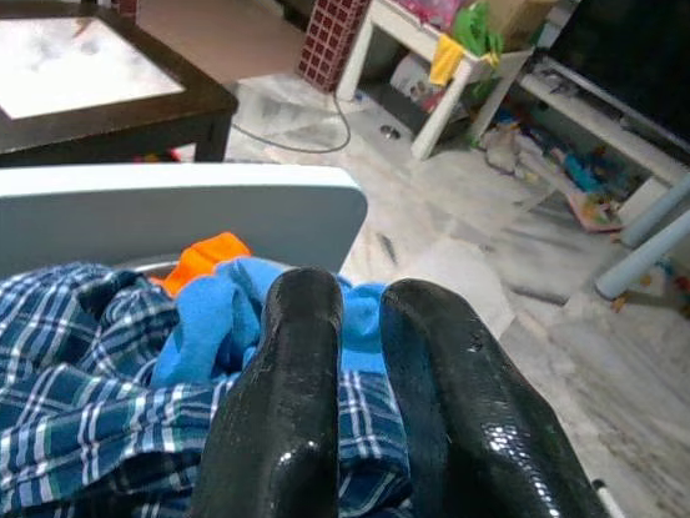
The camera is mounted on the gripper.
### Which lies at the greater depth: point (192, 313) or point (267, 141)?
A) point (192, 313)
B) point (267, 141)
B

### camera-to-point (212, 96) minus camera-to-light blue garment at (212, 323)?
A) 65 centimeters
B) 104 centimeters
A

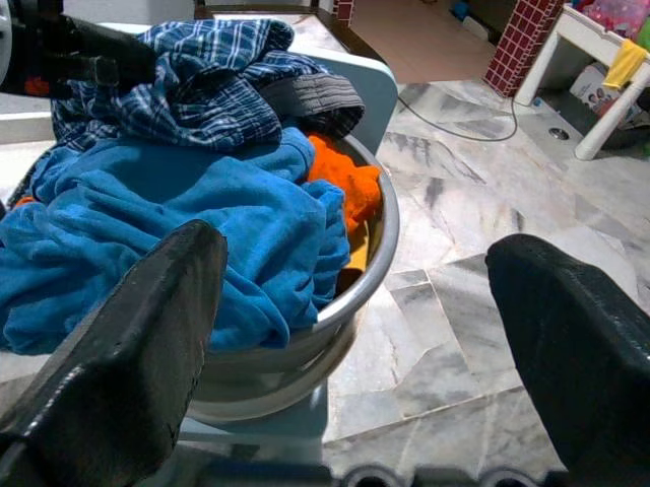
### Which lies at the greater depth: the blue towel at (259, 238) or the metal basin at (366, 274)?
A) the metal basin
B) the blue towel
A

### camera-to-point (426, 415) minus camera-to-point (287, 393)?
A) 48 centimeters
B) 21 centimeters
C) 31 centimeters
A

